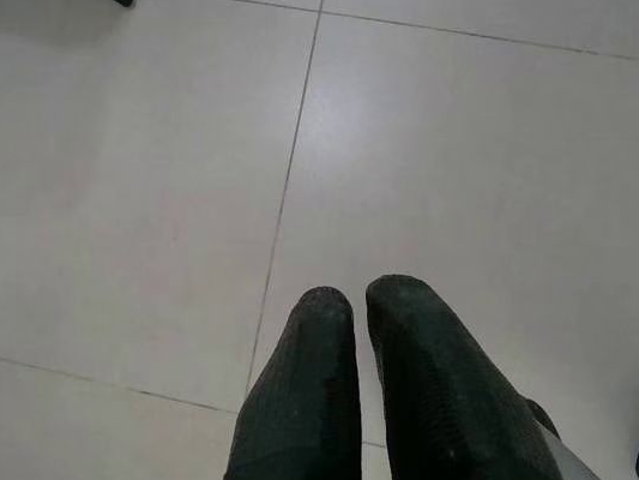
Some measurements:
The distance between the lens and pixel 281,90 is 683 millimeters.
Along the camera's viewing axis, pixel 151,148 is 709 millimeters out.
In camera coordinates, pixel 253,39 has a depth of 694 millimeters.
